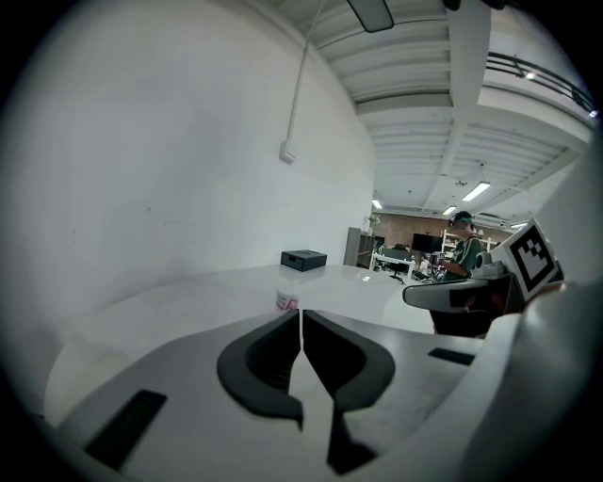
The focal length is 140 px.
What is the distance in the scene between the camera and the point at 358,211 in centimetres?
165.8

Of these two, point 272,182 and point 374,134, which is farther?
point 374,134

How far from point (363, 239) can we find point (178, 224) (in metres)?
1.592

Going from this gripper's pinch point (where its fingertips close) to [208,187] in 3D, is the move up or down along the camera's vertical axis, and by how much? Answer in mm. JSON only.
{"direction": "up", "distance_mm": 239}

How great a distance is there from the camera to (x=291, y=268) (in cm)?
69.9

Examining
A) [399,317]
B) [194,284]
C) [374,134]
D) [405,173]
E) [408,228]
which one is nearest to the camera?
[399,317]

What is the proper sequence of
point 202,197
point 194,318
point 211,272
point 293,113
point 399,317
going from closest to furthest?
point 194,318 < point 399,317 < point 202,197 < point 211,272 < point 293,113

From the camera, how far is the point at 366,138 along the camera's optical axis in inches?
66.02

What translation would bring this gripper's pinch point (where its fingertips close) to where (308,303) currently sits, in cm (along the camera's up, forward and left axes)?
(-12.7, 27.9, -1.6)

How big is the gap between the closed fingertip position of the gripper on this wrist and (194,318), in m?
0.288

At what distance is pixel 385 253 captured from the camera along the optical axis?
343.7 centimetres

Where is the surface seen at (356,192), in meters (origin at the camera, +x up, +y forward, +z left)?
(0.559, 1.528, -0.647)

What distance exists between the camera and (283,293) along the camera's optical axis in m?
0.289

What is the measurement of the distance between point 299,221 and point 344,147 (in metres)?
0.939

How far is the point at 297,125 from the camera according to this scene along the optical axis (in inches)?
26.84

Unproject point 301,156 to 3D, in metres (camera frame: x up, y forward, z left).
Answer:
(0.491, 0.756, -0.009)

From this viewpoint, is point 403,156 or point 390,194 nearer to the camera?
point 403,156

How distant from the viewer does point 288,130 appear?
0.643m

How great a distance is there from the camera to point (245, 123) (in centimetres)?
46.8

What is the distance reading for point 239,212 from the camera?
0.539 metres

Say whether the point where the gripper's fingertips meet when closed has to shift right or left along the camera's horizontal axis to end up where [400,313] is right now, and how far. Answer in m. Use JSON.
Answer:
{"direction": "right", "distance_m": 0.303}

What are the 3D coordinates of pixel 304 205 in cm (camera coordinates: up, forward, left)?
(21.4, 84.6, -2.7)

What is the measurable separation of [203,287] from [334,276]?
21.57 inches

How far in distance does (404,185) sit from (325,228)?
362.3 cm

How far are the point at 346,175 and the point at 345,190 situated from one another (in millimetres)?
151

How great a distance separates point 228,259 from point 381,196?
453.1 centimetres

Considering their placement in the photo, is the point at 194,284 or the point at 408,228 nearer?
the point at 194,284
